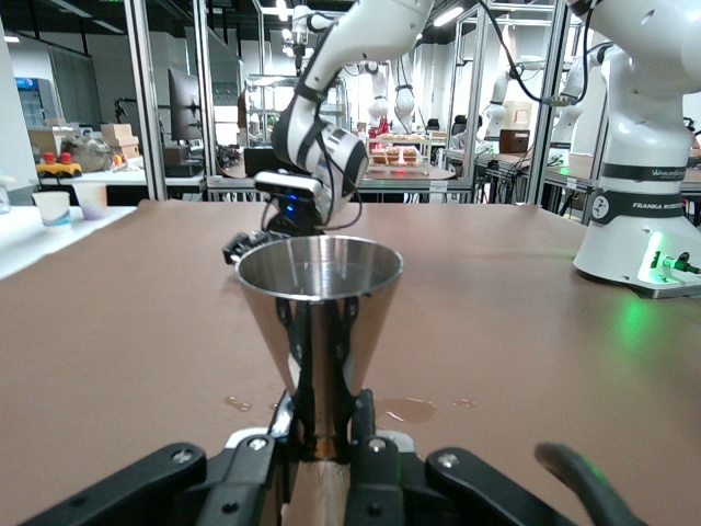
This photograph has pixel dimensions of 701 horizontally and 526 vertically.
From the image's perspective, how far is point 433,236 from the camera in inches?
37.79

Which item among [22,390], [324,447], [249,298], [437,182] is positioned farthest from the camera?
[437,182]

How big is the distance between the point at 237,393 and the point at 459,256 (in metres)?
0.543

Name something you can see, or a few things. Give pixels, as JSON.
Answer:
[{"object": "steel cup", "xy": [317, 296]}]

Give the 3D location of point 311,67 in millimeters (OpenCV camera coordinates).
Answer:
(-67, -316, 666)

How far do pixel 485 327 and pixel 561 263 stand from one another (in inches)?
13.66

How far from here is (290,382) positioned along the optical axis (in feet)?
0.391

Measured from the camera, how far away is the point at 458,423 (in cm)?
36.3

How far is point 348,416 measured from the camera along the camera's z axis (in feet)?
0.434

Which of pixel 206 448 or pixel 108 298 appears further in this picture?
pixel 108 298

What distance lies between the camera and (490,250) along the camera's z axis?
863 millimetres

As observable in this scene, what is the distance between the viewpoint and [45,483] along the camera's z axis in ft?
0.966

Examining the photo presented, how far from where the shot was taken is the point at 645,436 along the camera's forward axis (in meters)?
0.352

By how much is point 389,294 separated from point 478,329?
1.486 ft

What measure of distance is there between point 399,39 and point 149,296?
531 mm

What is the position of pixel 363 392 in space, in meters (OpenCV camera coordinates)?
(0.003, 0.047, 0.158)

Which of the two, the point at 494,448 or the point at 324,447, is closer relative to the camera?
the point at 324,447

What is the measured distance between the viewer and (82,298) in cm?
59.5
